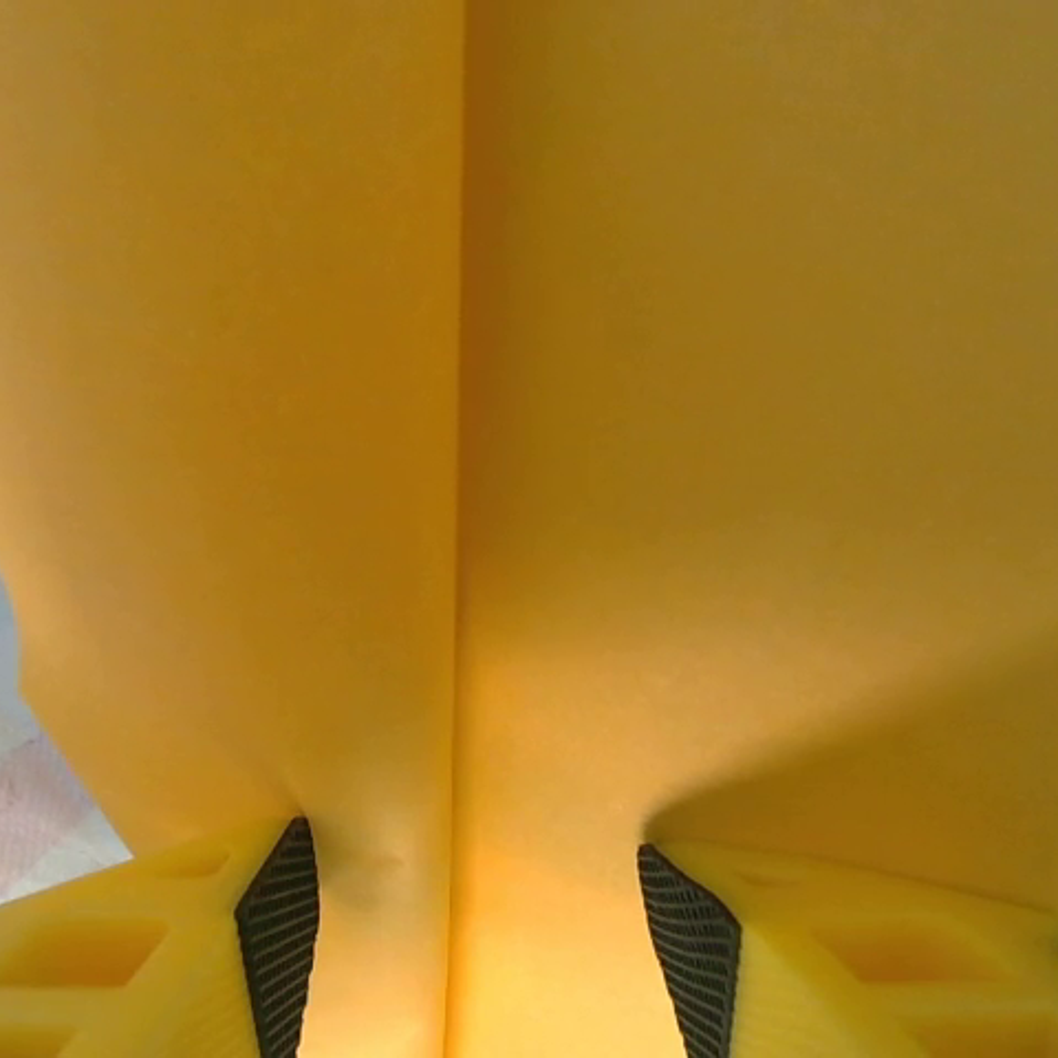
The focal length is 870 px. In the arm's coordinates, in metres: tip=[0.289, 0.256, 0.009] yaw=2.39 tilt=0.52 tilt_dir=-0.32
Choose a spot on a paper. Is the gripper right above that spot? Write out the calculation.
Paper: pixel (448, 441)
Where the gripper would land: (492, 858)
Error right in the picture ≈ -0.005 m
Error up in the picture ≈ 0.048 m
Picture right, in the arm's axes = (cos(yaw), sin(yaw)) = (cos(2.39), sin(2.39)) = (-0.731, 0.683)
Picture up, in the arm's axes = (-sin(yaw), cos(yaw)) = (-0.683, -0.731)
Move = error right * picture right + error up * picture up = -0.005 * (-0.731, 0.683) + 0.048 * (-0.683, -0.731) = (-0.029, -0.039) m
Goal = tip + move = (0.289, 0.256) + (-0.029, -0.039) = (0.260, 0.217) m
Length of the move = sqrt((-0.029)^2 + (-0.039)^2) = 0.049 m
Lined up (within 0.02 m)? 0.049 >= 0.02, so no
